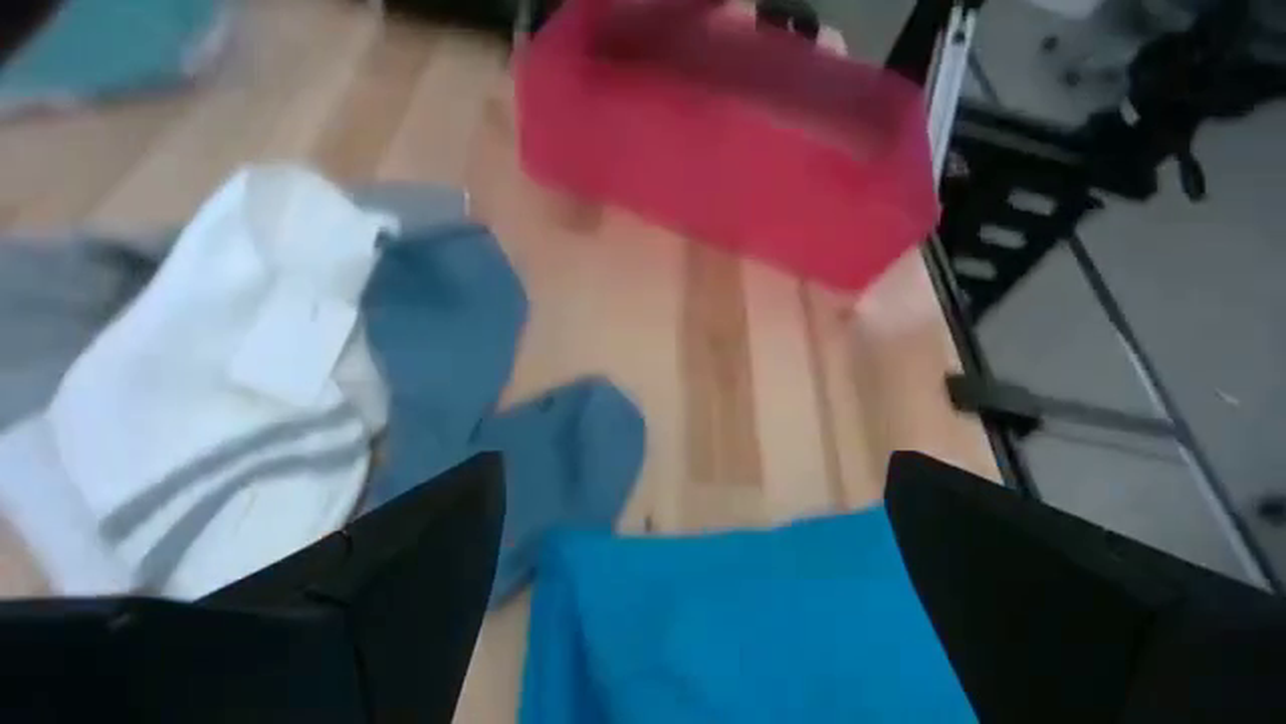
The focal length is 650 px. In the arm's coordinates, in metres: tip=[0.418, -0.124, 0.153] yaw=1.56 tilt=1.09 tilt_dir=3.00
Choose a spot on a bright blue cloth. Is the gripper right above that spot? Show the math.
Bright blue cloth: at (724, 606)
Spot straight below the gripper: (560, 719)
Error right in the picture ≈ 0.063 m
Error up in the picture ≈ 0.046 m
Picture right, in the arm's axes = (cos(yaw), sin(yaw)) = (cos(1.56), sin(1.56)) = (0.011, 1.000)
Picture up, in the arm's axes = (-sin(yaw), cos(yaw)) = (-1.000, 0.011)
Move = error right · picture right + error up · picture up = 0.063 · (0.011, 1.000) + 0.046 · (-1.000, 0.011) = (-0.045, 0.064) m
Goal = tip + move = (0.418, -0.124) + (-0.045, 0.064) = (0.373, -0.060) m
Length of the move = √((-0.045)² + 0.064²) = 0.078 m
Lined up (within 0.02 m)? 0.078 ≥ 0.02, so no
